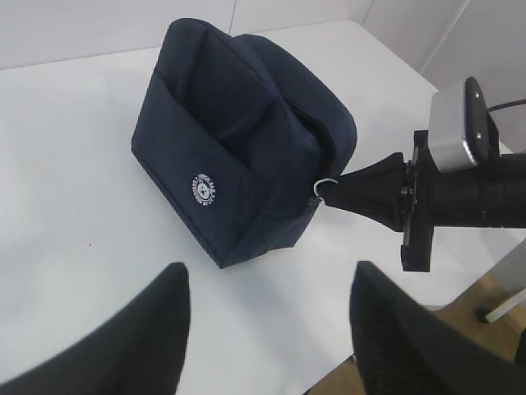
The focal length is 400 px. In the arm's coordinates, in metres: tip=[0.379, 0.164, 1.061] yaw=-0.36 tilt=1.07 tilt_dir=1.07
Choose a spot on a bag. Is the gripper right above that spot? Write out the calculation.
Bag: pixel (238, 148)
Where the gripper would land: below the image
Gap right in the image: about 0.015 m
Gap up in the image: about 0.221 m
Image right, in the arm's axes = (cos(yaw), sin(yaw)) = (cos(-0.36), sin(-0.36)) = (0.936, -0.352)
Image up, in the arm's axes = (-sin(yaw), cos(yaw)) = (0.352, 0.936)
Move = gap right * image right + gap up * image up = 0.015 * (0.936, -0.352) + 0.221 * (0.352, 0.936) = (0.092, 0.202) m
Target = tip + move = (0.379, 0.164) + (0.092, 0.202) = (0.471, 0.366) m
Distance to move = sqrt(0.092^2 + 0.202^2) = 0.222 m
Lined up (within 0.02 m)? 0.222 >= 0.02, so no
